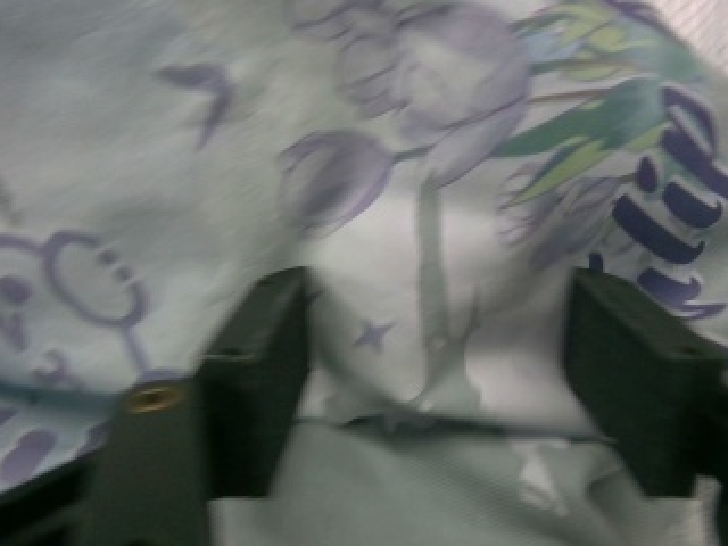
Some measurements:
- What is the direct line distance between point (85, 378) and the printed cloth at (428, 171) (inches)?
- 3.4 inches.
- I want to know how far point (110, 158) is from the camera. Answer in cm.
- 11.2 centimeters.
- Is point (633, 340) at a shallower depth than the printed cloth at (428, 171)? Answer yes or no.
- Yes.
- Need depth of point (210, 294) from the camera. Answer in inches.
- 4.3 inches.
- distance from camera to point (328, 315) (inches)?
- 4.1 inches.
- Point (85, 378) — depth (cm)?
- 11.0 centimeters.
